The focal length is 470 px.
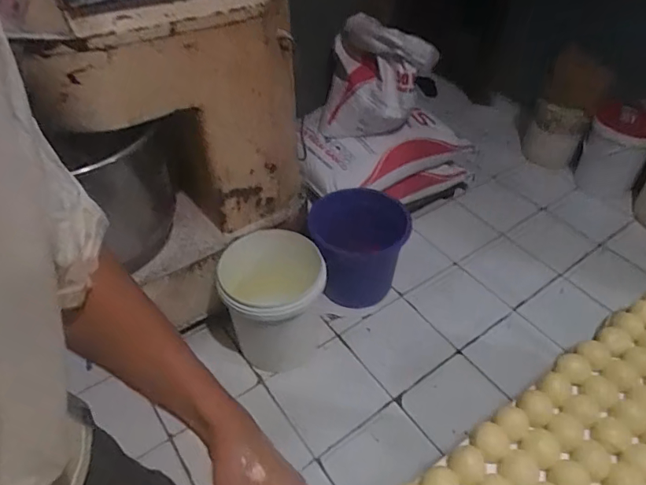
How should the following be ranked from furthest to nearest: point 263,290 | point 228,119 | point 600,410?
point 263,290 → point 228,119 → point 600,410

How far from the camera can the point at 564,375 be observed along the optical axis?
25.23 inches

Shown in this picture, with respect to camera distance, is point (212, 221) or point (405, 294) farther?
point (405, 294)

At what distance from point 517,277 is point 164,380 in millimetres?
1670

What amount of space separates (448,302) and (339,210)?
1.918 ft

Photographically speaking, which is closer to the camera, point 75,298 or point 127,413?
point 75,298

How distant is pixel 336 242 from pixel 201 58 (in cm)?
68.3

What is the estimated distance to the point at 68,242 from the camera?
350 millimetres

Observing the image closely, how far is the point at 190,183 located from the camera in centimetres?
145.2

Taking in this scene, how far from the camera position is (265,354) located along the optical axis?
159.9cm

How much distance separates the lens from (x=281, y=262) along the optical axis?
1518 millimetres

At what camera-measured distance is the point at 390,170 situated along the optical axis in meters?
1.70

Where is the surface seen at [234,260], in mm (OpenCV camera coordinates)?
(-286, 58, 1556)

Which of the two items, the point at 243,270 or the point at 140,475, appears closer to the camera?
the point at 140,475

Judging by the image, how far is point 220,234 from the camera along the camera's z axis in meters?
1.55

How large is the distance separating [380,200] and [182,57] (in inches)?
30.73

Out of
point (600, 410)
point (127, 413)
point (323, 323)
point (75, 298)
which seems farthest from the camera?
point (323, 323)

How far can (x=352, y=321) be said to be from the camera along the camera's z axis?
1696mm

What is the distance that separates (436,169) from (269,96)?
91.4cm

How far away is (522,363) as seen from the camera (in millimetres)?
1869

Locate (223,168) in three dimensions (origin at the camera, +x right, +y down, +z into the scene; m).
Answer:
(-0.283, -0.214, 1.383)

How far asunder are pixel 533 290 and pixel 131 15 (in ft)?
5.07

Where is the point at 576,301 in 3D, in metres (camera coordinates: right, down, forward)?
(0.926, 0.217, 1.652)
